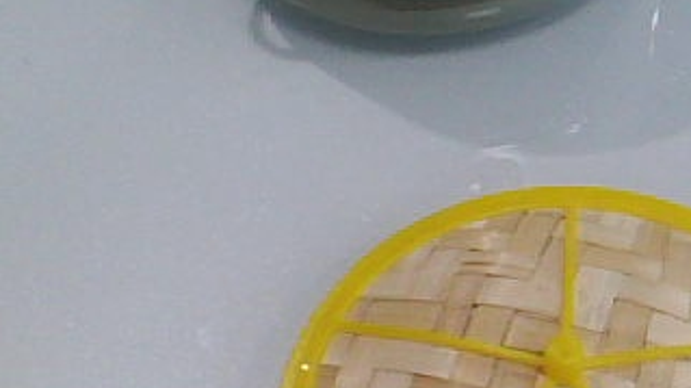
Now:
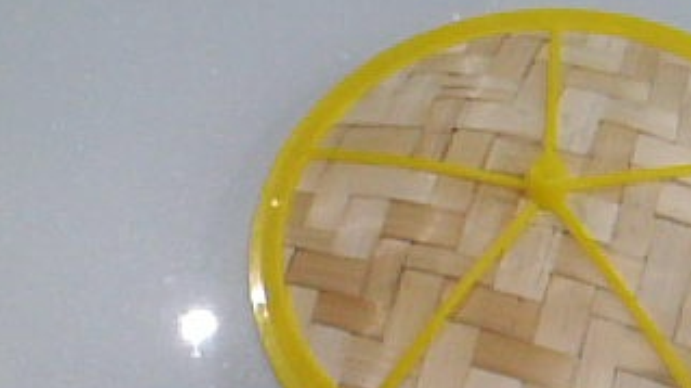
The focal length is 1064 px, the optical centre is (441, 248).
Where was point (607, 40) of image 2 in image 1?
[621, 217]
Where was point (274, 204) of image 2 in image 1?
[300, 372]
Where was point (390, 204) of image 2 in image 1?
[413, 379]
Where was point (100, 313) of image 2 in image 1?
out of view
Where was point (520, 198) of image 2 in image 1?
[539, 375]
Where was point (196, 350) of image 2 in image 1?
out of view
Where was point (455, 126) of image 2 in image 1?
[476, 302]
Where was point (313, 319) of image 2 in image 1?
out of view
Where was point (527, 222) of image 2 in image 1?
out of view
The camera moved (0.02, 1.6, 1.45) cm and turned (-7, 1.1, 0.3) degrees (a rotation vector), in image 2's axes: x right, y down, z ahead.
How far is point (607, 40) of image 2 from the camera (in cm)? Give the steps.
Same point in image 1: (621, 217)
Lens distortion: small
Corrected for the turn = (621, 217) rotated by (7, -1.1, -0.3) degrees = (601, 85)
Disparity in y = 85 - 40 = 45 px
Pixels from centre = 85 - 248 = -163 px
Depth = (focal length * move down - pixels from centre * move ahead) / disparity = (1064 * 1.6 - (-163) * 1.45) / 45 = (1702.4 - (-236.35)) / 45 = 1938.75 / 45 = 43.1 cm
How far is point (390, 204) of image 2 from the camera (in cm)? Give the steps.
Same point in image 1: (413, 379)
Lens distortion: small
Corrected for the turn = (413, 379) rotated by (7, -1.1, -0.3) degrees = (393, 249)
Disparity in y = 249 - 204 = 45 px
Pixels from centre = 249 - 248 = 1 px
Depth = (focal length * move down - pixels from centre * move ahead) / disparity = (1064 * 1.6 - 1 * 1.45) / 45 = (1702.4 - 1.45) / 45 = 1700.95 / 45 = 37.8 cm
